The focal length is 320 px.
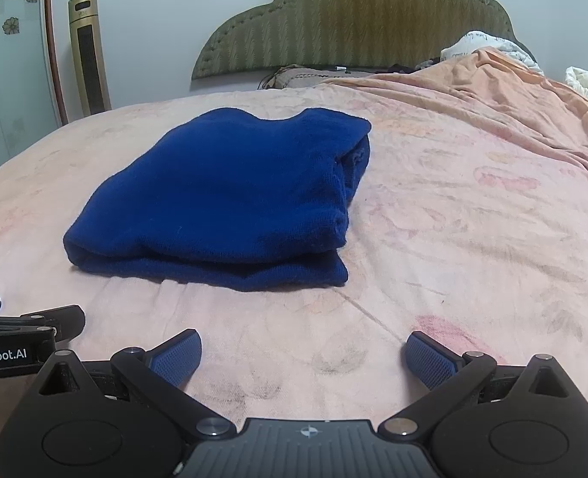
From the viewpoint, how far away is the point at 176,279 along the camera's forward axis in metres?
0.19

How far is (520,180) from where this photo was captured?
0.920ft

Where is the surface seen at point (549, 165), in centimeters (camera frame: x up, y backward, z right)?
(10.3, -31.2, 33.0)

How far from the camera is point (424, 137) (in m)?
0.38

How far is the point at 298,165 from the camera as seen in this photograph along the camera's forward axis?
9.17 inches

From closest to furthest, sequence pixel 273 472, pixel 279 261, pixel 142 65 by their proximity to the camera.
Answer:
pixel 273 472
pixel 279 261
pixel 142 65

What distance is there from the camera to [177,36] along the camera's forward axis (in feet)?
3.93

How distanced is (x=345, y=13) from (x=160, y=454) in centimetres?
162.6

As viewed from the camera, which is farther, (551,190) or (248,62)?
(248,62)

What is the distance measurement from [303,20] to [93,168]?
1280mm

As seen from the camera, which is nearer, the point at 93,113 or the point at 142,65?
the point at 93,113

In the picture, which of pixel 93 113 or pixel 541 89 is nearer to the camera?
pixel 541 89

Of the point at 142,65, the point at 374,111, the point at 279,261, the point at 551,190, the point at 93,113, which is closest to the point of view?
the point at 279,261

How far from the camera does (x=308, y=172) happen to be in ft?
0.72

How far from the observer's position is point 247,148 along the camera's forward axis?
26.4 cm

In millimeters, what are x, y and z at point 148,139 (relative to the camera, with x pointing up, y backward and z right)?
(152, -435, -220)

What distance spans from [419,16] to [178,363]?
1.76 m

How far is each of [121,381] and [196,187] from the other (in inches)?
6.67

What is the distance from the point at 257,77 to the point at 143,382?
1539mm

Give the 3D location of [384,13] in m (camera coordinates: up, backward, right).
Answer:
(1.100, -1.225, 0.419)

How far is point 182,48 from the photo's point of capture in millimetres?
1233

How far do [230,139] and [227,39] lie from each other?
127.7cm

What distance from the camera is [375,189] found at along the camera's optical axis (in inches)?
10.57
